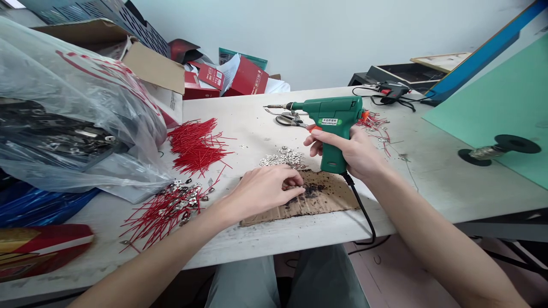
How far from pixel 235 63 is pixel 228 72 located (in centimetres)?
10.0

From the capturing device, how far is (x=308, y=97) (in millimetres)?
481

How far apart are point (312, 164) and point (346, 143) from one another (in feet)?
0.433

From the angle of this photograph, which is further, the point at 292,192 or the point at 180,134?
the point at 180,134

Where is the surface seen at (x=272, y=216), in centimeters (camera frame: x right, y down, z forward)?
(-0.2, 13.9, 23.1)

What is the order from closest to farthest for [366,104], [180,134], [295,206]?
[295,206], [180,134], [366,104]

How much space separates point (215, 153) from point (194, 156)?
0.047m

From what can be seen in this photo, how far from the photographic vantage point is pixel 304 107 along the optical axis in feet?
0.763

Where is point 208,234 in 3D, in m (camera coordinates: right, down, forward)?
(-0.079, 0.127, 0.165)

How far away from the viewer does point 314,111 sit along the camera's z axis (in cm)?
22.3

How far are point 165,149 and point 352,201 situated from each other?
1.457ft

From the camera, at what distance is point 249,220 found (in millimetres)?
228

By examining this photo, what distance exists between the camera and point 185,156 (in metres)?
0.317

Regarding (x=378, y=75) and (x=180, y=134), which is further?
(x=378, y=75)

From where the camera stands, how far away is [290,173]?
0.225 m

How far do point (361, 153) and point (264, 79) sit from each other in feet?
3.471

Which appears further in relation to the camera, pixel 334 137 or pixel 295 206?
pixel 295 206

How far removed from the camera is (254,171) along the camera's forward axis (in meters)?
0.226

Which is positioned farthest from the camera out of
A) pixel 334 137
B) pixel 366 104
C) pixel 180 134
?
pixel 366 104

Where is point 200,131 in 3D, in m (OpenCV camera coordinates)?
(-0.199, -0.086, 0.375)

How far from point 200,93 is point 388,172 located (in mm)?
1007

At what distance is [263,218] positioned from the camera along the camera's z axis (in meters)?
0.230

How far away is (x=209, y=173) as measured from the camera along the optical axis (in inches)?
11.63
